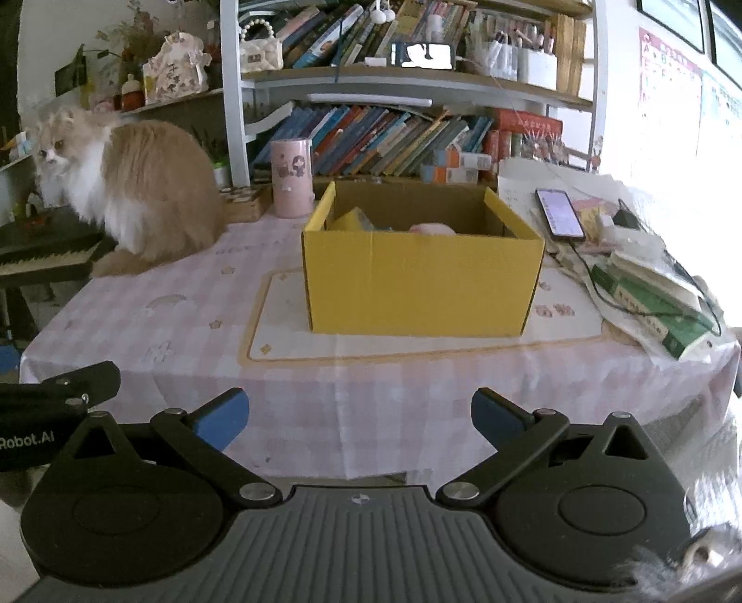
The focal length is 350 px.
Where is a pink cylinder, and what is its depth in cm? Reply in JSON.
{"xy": [291, 179], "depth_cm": 66.9}
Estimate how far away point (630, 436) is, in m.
0.064
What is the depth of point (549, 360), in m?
0.339
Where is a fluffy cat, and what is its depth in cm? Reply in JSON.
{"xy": [144, 186], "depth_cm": 48.1}
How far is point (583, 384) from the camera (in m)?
0.341
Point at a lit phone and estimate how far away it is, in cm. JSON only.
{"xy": [559, 214], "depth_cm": 59.4}
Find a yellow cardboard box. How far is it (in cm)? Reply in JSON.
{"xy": [422, 283], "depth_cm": 33.9}
